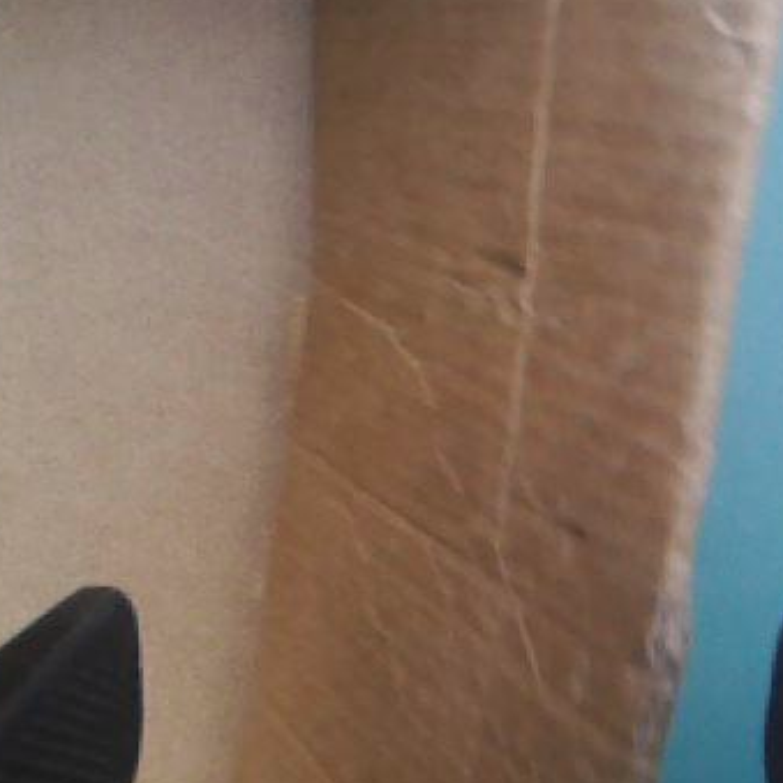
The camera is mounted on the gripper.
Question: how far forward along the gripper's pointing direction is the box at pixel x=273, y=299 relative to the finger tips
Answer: Approx. 4.8 inches.

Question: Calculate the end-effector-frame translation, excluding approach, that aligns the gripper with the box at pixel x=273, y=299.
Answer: Left: 1.5 inches, up: 0.2 inches.

